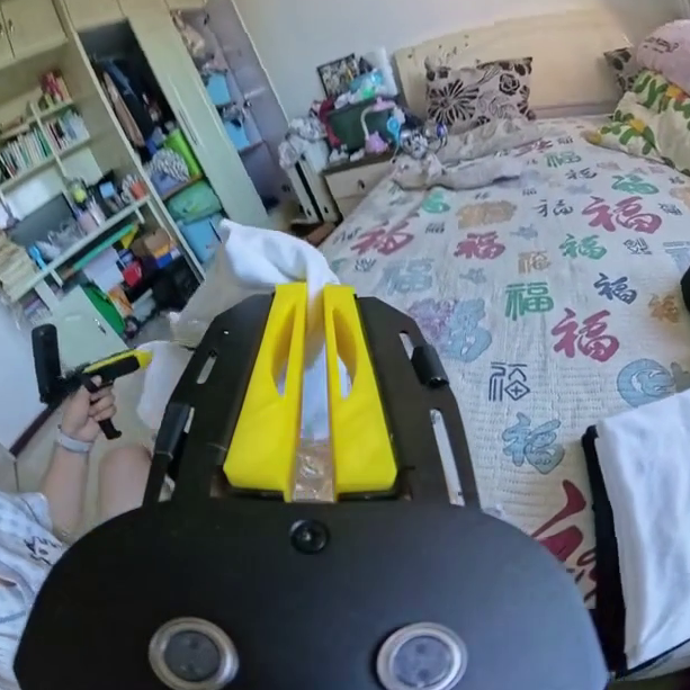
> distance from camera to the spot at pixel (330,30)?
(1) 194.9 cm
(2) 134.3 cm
(2) 134.3 cm
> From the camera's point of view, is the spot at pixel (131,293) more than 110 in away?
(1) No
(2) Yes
(1) No
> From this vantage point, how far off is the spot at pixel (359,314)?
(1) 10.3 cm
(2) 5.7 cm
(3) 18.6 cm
(1) 10.3 cm
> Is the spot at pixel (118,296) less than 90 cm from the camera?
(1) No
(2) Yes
(1) No
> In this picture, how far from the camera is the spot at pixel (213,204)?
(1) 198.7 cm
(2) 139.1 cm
(1) 198.7 cm
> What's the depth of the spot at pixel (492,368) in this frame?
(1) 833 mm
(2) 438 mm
(2) 438 mm
